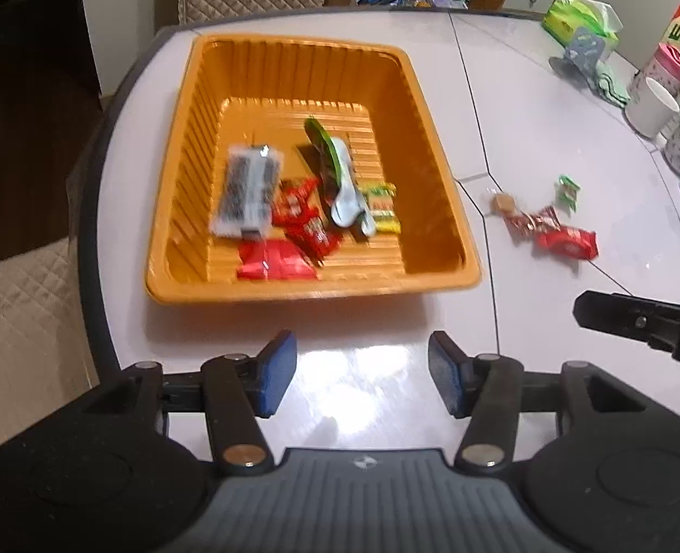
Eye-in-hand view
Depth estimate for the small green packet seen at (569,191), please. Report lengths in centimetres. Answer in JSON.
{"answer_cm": 40.0}
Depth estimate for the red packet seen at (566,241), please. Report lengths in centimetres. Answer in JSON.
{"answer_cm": 34.9}
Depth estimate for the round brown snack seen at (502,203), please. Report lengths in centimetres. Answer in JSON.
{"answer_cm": 37.4}
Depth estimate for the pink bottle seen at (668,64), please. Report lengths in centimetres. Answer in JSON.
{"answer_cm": 48.9}
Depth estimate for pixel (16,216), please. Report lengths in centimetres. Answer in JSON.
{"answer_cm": 101.2}
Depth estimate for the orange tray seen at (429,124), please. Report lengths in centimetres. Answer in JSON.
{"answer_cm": 32.4}
